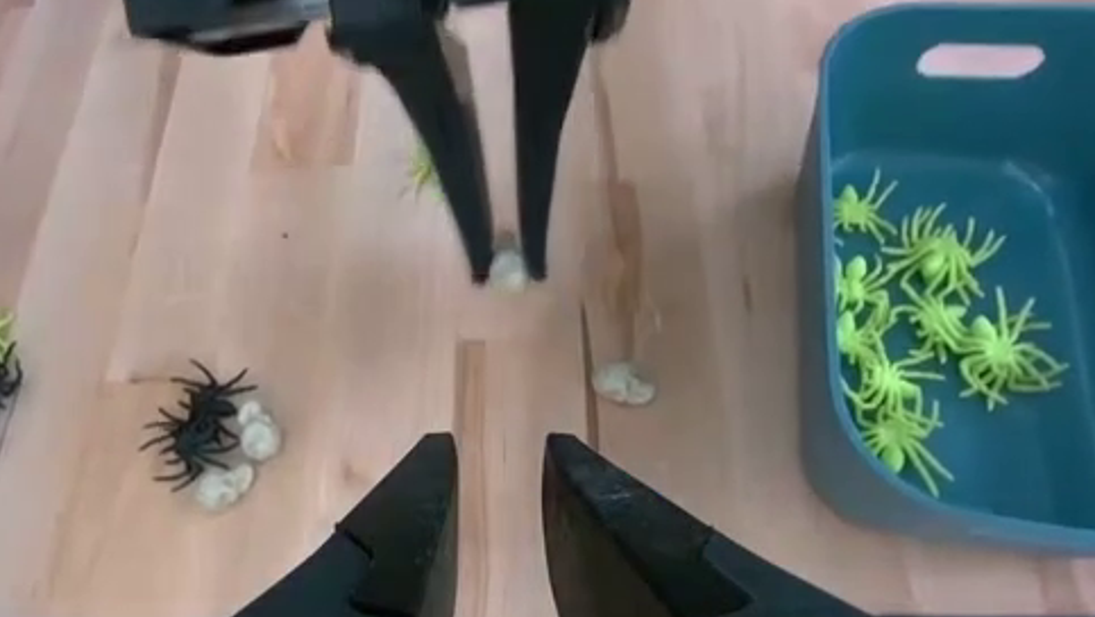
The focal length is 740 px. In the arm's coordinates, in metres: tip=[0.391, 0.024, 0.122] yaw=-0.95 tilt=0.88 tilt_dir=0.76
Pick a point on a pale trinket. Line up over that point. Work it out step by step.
Pale trinket: at (511, 271)
Where the gripper would land: (551, 614)
Error right in the picture ≈ -0.005 m
Error up in the picture ≈ 0.097 m
Picture right, in the arm's axes = (cos(yaw), sin(yaw)) = (cos(-0.95), sin(-0.95)) = (0.582, -0.813)
Picture up, in the arm's axes = (-sin(yaw), cos(yaw)) = (0.813, 0.582)
Move = error right × picture right + error up × picture up = -0.005 × (0.582, -0.813) + 0.097 × (0.813, 0.582) = (0.076, 0.061) m
Goal = tip + move = (0.391, 0.024) + (0.076, 0.061) = (0.467, 0.085) m
Distance to move = √(0.076² + 0.061²) = 0.097 m
Lined up before moving (within 0.02 m)? 0.097 ≥ 0.02, so no
